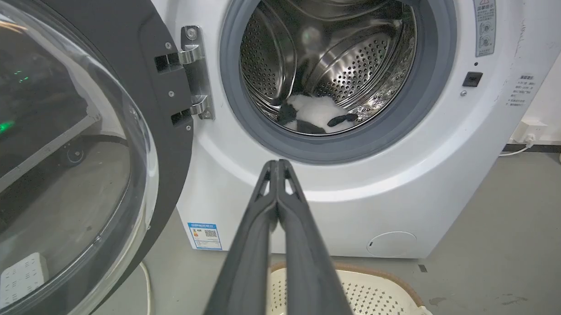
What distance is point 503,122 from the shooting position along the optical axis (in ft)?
1.185

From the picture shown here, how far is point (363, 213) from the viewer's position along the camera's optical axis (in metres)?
0.486

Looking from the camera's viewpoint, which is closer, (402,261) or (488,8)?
(488,8)

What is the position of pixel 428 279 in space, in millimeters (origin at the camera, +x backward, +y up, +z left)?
(-571, -323, -390)

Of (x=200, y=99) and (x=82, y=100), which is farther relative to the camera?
(x=200, y=99)

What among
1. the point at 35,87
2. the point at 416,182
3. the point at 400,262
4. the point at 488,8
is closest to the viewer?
the point at 35,87

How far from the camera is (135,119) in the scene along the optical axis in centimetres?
20.8

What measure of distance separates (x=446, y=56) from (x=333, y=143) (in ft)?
0.733

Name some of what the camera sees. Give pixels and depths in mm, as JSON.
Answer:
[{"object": "plush", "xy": [317, 116], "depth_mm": 567}]

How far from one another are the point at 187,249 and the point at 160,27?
0.554 metres

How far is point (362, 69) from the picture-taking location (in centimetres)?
69.0

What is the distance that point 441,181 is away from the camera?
43.2 cm

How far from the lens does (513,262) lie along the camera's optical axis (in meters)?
0.604

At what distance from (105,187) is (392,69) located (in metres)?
0.717

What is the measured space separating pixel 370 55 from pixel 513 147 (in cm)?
85.5

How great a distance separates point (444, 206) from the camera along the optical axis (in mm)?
471

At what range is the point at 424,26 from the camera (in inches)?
12.93

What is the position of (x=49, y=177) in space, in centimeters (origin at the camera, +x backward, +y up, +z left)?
(-23.6, -2.2, 25.6)
